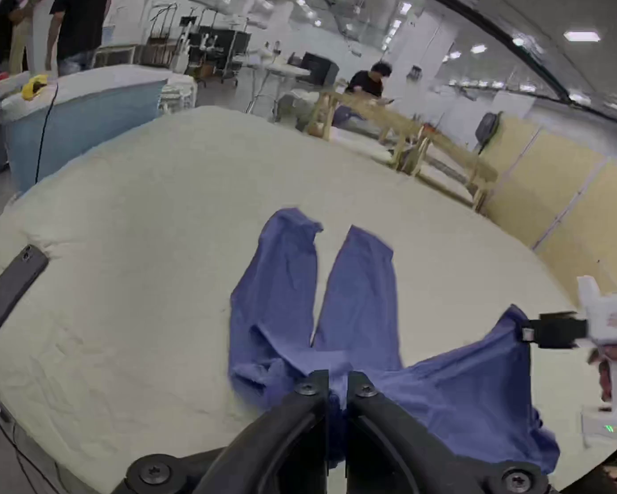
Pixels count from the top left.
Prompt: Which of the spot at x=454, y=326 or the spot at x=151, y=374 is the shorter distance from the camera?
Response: spot at x=151, y=374

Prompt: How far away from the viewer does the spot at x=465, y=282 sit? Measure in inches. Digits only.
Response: 21.5

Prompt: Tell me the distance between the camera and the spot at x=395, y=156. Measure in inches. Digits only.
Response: 57.6

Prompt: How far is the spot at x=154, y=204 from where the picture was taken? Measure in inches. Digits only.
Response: 16.7

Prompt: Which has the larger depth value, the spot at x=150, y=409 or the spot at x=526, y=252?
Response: spot at x=526, y=252

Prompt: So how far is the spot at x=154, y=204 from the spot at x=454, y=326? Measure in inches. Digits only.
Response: 24.3

